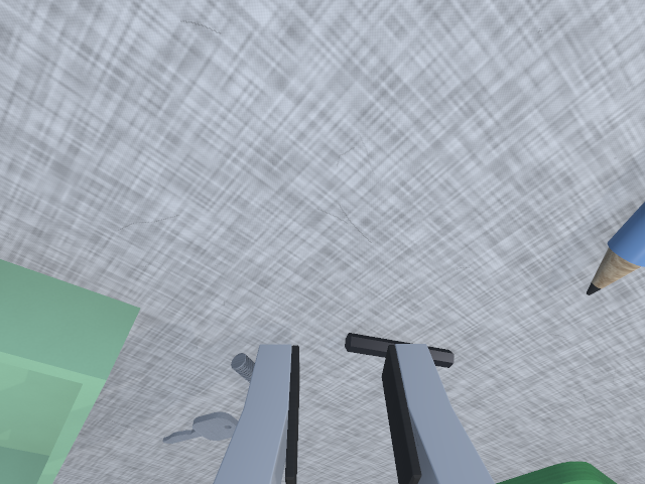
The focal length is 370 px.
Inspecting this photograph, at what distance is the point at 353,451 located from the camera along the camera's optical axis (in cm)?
23.2

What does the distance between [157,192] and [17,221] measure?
49 millimetres

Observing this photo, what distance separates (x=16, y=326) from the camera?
0.388 ft

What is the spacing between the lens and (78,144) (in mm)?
105

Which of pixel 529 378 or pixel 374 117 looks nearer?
pixel 374 117

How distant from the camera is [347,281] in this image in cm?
14.1

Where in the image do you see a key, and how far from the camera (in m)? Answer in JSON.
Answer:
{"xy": [207, 429], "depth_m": 0.203}

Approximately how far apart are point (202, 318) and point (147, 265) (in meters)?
0.032

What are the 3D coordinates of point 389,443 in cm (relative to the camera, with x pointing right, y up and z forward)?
(4.1, -12.3, 22.7)

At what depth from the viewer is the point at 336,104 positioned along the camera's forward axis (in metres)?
0.100

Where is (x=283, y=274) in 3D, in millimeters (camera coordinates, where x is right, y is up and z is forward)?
(-14, -12, 138)

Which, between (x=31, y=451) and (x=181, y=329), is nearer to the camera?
(x=181, y=329)

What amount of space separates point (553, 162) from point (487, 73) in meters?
0.038

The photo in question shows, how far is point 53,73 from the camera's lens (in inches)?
3.67

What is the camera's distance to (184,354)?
166mm

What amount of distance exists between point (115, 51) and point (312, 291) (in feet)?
0.318

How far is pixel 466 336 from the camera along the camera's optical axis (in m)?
0.164
